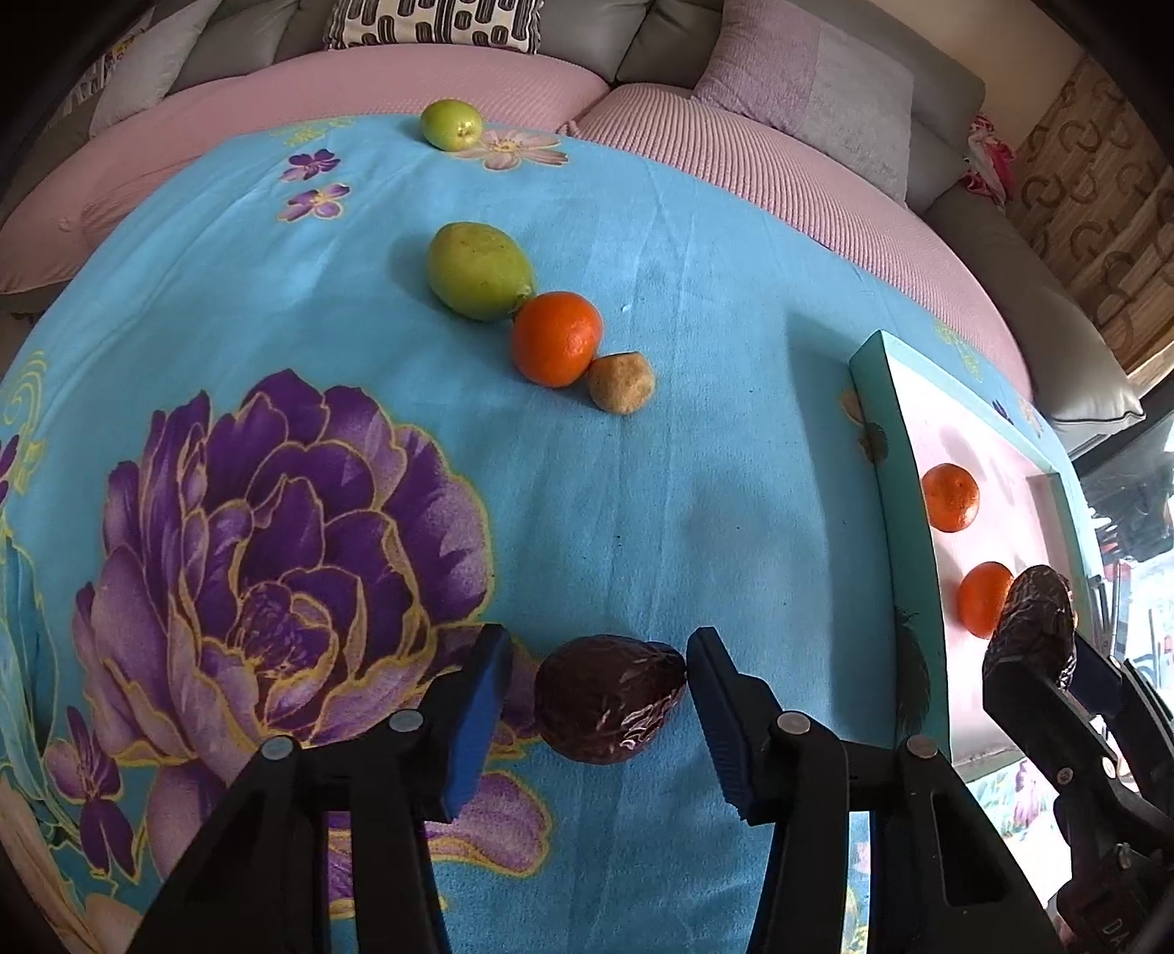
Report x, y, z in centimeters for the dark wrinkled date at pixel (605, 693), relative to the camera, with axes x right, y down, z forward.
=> (0.3, 4.1, 9.9)
